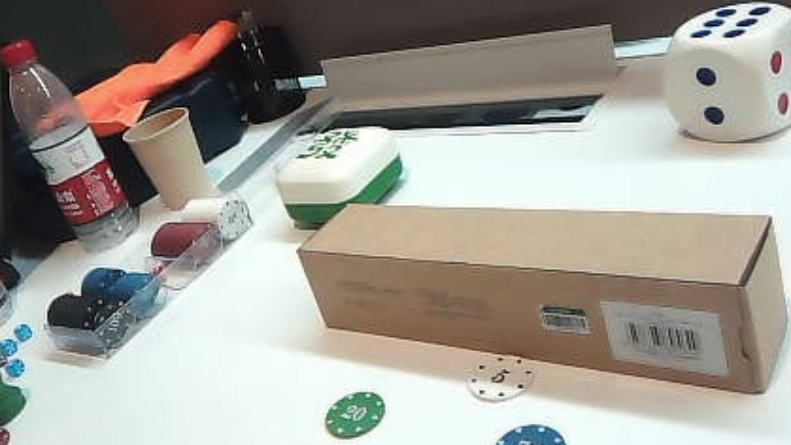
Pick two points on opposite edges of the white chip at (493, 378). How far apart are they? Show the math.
Real span: about 3.9 cm
Endpoints: (467, 378), (533, 378)
Apparent span = 533 - 467 = 66 px
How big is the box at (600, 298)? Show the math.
Real span: about 28.9 cm
Endpoints: (315, 291), (784, 304)
Apparent span = sqrt((784 - 315)^2 + (304 - 291)^2) = 469 px
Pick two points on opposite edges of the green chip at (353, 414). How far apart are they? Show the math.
Real span: about 3.7 cm
Endpoints: (327, 428), (381, 401)
Apparent span = sqrt((381 - 327)^2 + (428 - 401)^2) = 60 px
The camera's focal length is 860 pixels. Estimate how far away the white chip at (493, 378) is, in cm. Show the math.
Distance from the camera = focal length * real span / apparent span = 860 * 3.9 / 66 = 50.8 cm
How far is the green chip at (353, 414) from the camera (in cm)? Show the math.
Distance from the camera = focal length * real span / apparent span = 860 * 3.7 / 60 = 53.0 cm
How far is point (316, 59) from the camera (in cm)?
109.4
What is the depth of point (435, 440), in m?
0.483
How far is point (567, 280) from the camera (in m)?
0.470
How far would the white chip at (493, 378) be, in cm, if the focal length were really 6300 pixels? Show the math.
Distance from the camera = focal length * real span / apparent span = 6300 * 3.9 / 66 = 372.3 cm
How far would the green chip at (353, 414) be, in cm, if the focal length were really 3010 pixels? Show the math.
Distance from the camera = focal length * real span / apparent span = 3010 * 3.7 / 60 = 185.6 cm
